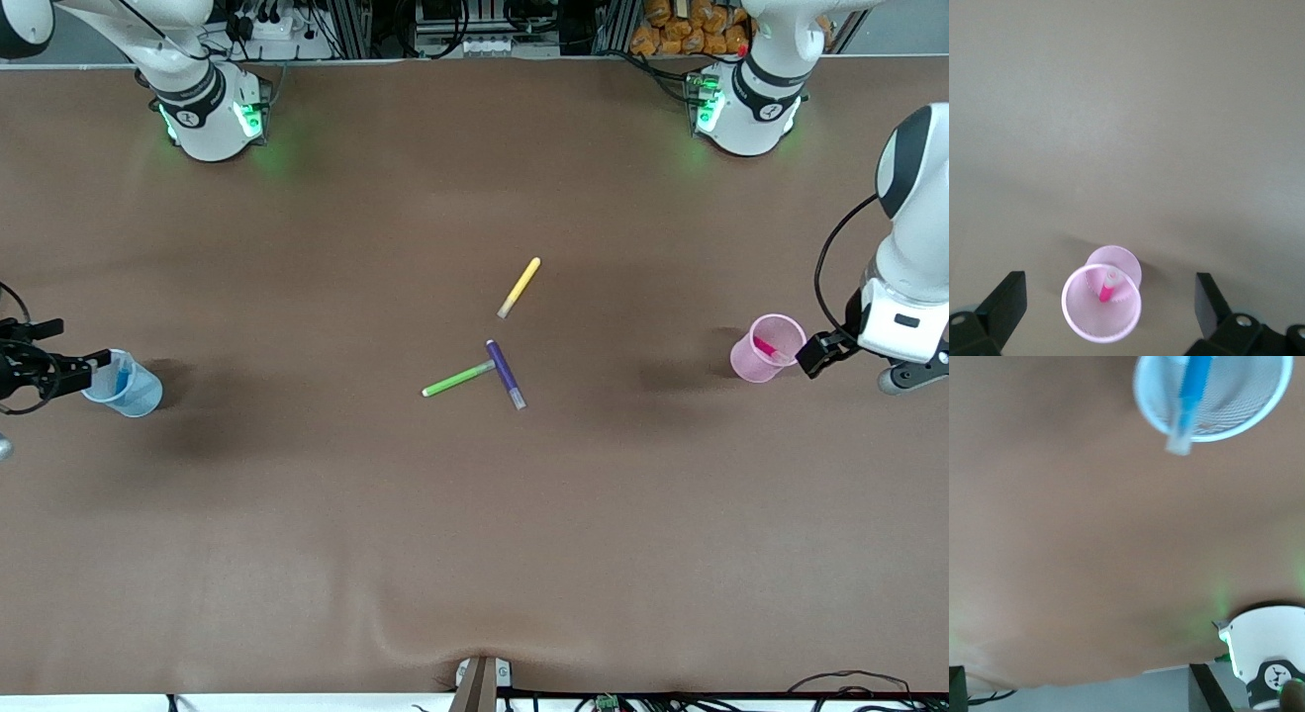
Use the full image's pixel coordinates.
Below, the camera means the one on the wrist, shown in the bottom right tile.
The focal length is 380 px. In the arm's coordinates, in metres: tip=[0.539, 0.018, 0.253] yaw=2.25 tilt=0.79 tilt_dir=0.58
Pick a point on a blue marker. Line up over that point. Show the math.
Blue marker: at (1195, 371)
Where the gripper would land: (1113, 369)
Gap right in the picture ≈ 0.058 m
Gap up in the picture ≈ 0.038 m
Picture right, in the arm's axes = (cos(yaw), sin(yaw)) = (cos(2.25), sin(2.25)) = (-0.628, 0.778)
Picture up, in the arm's axes = (-sin(yaw), cos(yaw)) = (-0.778, -0.628)
Move = gap right × picture right + gap up × picture up = 0.058 × (-0.628, 0.778) + 0.038 × (-0.778, -0.628) = (-0.066, 0.021) m
Target = tip + move = (0.539, 0.018) + (-0.066, 0.021) = (0.473, 0.039) m
Length of the move = √((-0.066)² + 0.021²) = 0.069 m
Lined up already (within 0.02 m)? 0.069 ≥ 0.02, so no
